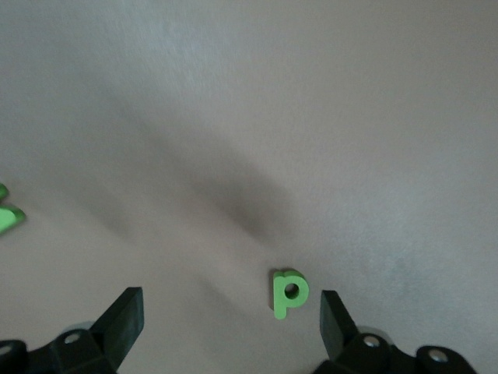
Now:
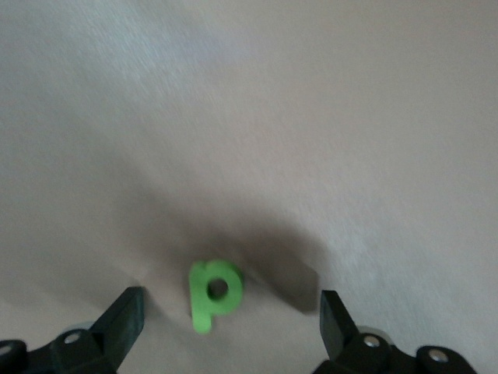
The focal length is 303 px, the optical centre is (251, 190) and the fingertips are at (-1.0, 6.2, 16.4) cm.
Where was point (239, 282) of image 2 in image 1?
[307, 287]
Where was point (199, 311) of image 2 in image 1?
[279, 305]
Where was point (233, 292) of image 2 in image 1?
[302, 293]
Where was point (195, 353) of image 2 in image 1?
[273, 333]
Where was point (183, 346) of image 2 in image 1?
[265, 328]
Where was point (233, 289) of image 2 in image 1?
[302, 291]
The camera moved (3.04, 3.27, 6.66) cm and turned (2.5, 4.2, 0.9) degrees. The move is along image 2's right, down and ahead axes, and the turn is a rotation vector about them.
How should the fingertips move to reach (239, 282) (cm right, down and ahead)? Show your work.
In image 1: (307, 287)
Lens distortion: small
Without the rotation = (307, 287) rotated by (-2.5, -4.2, -0.9) degrees = (287, 300)
Disparity in x = 287 - 239 = 48 px
Pixels from centre = 287 - 251 = 36 px
Depth = (focal length * move right - pixels from centre * move ahead) / disparity = (303 * 3.04 - 36 * 6.66) / 48 = (921.12 - 239.76) / 48 = 681.36 / 48 = 14.2 cm
Right of the camera = (x - centre x) * depth / focal length = (239 - 251) * 14.2 / 303 = -0.6 cm
Down from the camera = (y - centre y) * depth / focal length = (282 - 190) * 14.2 / 303 = 4.3 cm
From the fingertips = (right, down, depth) - fingertips = (-0.6, 4.3, 14.2) - (-1.0, 6.2, 16.4) = (0.4, -1.9, -2.2) cm
Between the fingers? no
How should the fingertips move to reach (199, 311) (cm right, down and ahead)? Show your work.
In image 1: (279, 305)
Lens distortion: small
Without the rotation = (279, 305) rotated by (-2.5, -4.2, -0.9) degrees = (259, 320)
Disparity in x = 259 - 199 = 60 px
Pixels from centre = 259 - 251 = 8 px
Depth = (focal length * move right - pixels from centre * move ahead) / disparity = (303 * 3.04 - 8 * 6.66) / 60 = (921.12 - 53.28) / 60 = 867.84 / 60 = 14.5 cm
Right of the camera = (x - centre x) * depth / focal length = (199 - 251) * 14.5 / 303 = -2.5 cm
Down from the camera = (y - centre y) * depth / focal length = (311 - 190) * 14.5 / 303 = 5.8 cm
From the fingertips = (right, down, depth) - fingertips = (-2.5, 5.8, 14.5) - (-1.0, 6.2, 16.4) = (-1.5, -0.4, -1.9) cm
Between the fingers? yes
